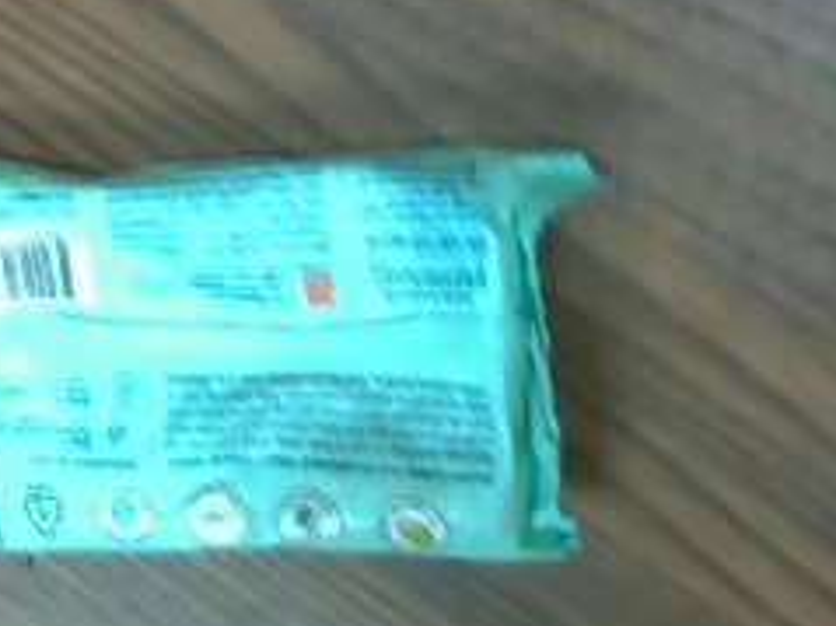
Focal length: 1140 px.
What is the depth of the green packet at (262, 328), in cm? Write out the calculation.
Real span ≈ 6.9 cm
Opposite edges: (262, 162), (262, 547)
Span in the image = 547 − 162 = 385 px
Depth = focal length × real span ÷ span in the image = 1140 × 6.9 ÷ 385 = 20.4 cm
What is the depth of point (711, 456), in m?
0.215
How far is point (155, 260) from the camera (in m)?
0.204
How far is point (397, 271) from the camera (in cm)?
19.2
